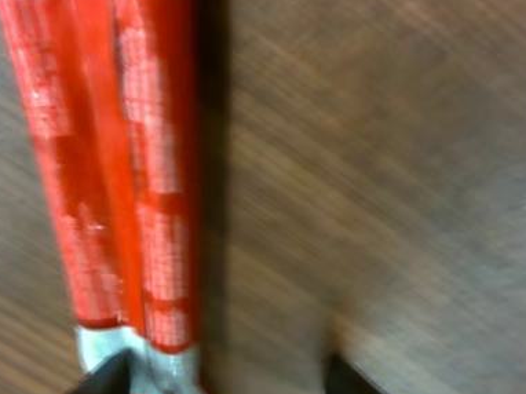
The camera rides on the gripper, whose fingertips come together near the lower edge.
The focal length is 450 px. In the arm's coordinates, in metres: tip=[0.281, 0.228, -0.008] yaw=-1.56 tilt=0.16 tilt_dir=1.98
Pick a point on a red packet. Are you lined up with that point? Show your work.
Red packet: pixel (92, 18)
Going straight down, the gripper lands at: (230, 361)
Offset right in the picture ≈ -0.020 m
Offset up in the picture ≈ 0.069 m
Picture right, in the arm's axes = (cos(yaw), sin(yaw)) = (cos(-1.56), sin(-1.56)) = (0.011, -1.000)
Picture up, in the arm's axes = (-sin(yaw), cos(yaw)) = (1.000, 0.011)
Move = offset right * picture right + offset up * picture up = -0.020 * (0.011, -1.000) + 0.069 * (1.000, 0.011) = (0.069, 0.021) m
New position = tip + move = (0.281, 0.228) + (0.069, 0.021) = (0.350, 0.249) m
Distance to move = sqrt(0.069^2 + 0.021^2) = 0.072 m
Lined up (within 0.02 m)? 0.072 >= 0.02, so no
